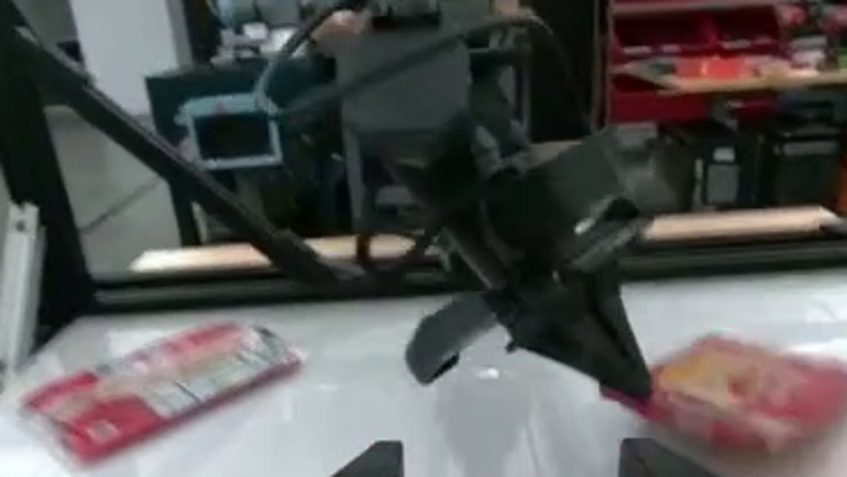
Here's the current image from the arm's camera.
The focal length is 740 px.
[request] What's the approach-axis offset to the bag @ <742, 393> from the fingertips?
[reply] 30.2cm
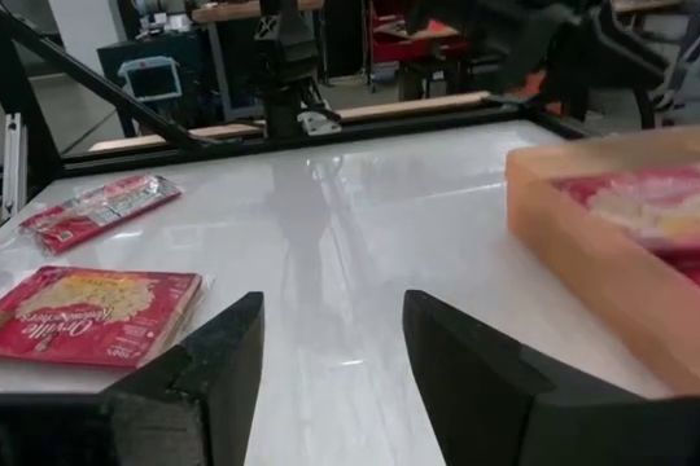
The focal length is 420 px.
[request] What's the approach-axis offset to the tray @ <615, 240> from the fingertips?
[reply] 13.4cm
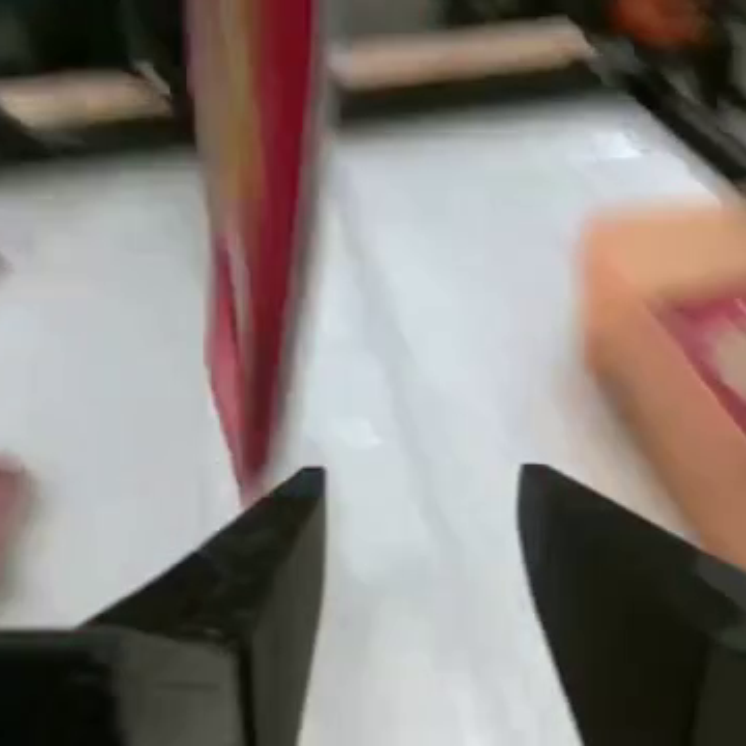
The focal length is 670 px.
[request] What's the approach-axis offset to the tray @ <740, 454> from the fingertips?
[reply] 10.8cm
